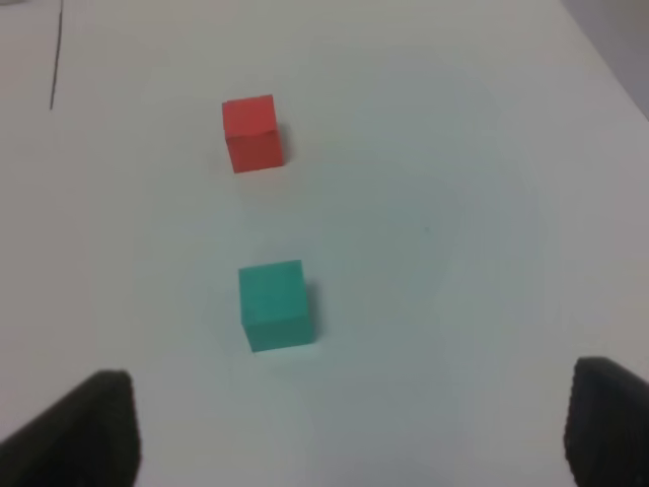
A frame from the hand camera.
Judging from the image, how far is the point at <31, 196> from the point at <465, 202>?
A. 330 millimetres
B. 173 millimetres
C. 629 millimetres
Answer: A.
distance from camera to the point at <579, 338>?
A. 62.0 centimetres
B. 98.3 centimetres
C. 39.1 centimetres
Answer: C.
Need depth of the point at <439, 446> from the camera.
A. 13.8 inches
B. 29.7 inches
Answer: A.
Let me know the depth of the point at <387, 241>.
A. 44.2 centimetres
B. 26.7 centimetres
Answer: A.
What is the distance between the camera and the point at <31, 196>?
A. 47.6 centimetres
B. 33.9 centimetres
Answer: A.
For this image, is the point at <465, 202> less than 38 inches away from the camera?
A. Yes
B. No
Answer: A.
